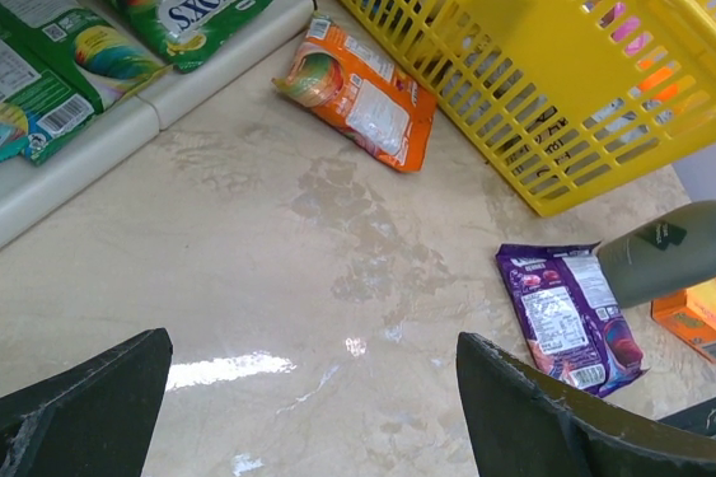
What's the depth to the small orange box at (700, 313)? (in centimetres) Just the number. 54
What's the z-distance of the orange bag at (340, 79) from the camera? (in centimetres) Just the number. 47
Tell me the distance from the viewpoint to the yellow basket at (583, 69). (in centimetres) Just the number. 42
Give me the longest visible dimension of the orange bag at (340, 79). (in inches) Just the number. 6
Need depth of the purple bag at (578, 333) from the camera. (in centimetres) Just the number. 47
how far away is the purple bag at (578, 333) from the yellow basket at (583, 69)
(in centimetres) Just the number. 24
